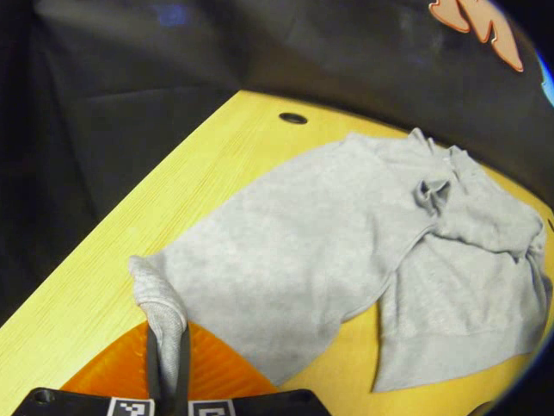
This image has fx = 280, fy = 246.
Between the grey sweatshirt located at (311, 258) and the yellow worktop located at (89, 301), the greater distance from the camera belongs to the grey sweatshirt.
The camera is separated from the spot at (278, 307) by 17.9 cm.
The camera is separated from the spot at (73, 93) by 43.3 cm.
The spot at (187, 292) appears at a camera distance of 16.9 cm.
